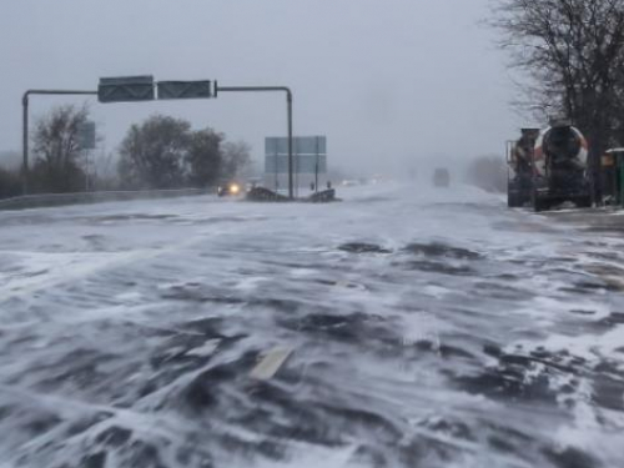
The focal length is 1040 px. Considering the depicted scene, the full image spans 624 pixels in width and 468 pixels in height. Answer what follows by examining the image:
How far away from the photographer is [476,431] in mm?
5111

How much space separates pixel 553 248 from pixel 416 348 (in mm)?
10917

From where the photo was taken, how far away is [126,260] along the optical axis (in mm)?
14953

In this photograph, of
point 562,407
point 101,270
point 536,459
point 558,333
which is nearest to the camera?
point 536,459

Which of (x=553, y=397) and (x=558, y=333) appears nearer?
(x=553, y=397)

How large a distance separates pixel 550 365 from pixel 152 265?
27.2ft

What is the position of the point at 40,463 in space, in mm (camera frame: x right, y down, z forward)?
(-1182, 1002, 4591)

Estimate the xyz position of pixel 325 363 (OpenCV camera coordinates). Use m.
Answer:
(0.09, 0.87, 6.99)

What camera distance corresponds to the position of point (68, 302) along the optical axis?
1030 centimetres

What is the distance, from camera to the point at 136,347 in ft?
25.0

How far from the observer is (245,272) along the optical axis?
13.3 meters

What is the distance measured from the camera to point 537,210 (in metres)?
38.4

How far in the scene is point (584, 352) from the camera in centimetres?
737

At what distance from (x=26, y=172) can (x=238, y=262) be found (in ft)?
139

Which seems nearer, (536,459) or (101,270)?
(536,459)

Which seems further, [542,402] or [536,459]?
[542,402]

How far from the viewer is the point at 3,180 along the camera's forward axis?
55.0 metres

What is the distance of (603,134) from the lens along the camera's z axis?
171ft

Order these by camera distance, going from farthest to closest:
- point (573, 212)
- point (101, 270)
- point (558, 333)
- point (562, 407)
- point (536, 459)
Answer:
point (573, 212), point (101, 270), point (558, 333), point (562, 407), point (536, 459)

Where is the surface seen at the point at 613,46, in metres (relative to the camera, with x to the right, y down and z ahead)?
(14.30, -8.89, 49.17)

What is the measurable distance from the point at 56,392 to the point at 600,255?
12.3 meters

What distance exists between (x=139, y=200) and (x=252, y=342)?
56024 mm

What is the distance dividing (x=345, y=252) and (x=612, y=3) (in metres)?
37.2
